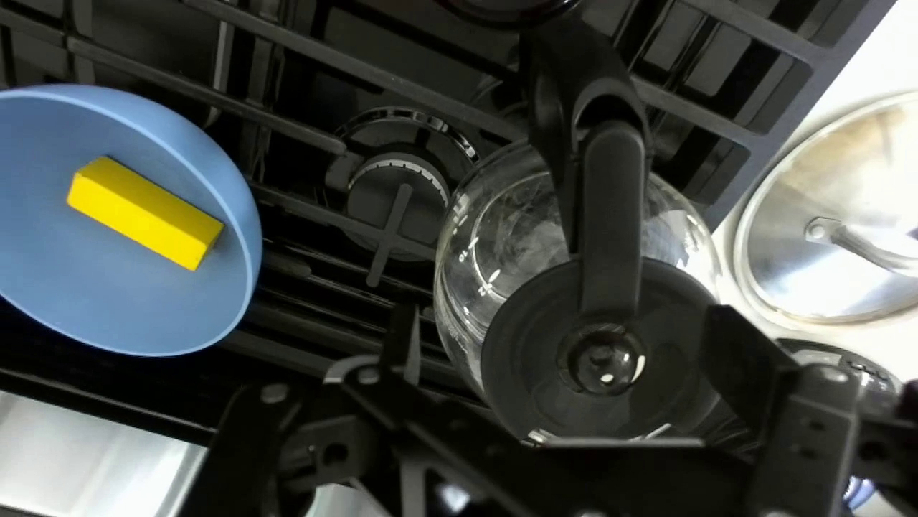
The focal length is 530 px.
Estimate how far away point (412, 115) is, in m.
0.37
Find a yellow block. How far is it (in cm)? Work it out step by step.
Pixel: (143, 212)
Edge pixels: (128, 237), (157, 186)
Size in pixels = sqrt((157 - 128)^2 + (237 - 186)^2) = 59 px
Real size ≈ 3.6 cm
Distance = focal length * real size / size in pixels = 530 * 3.6 / 59 = 32.3 cm
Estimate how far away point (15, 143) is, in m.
0.29
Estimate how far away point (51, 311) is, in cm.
32.8
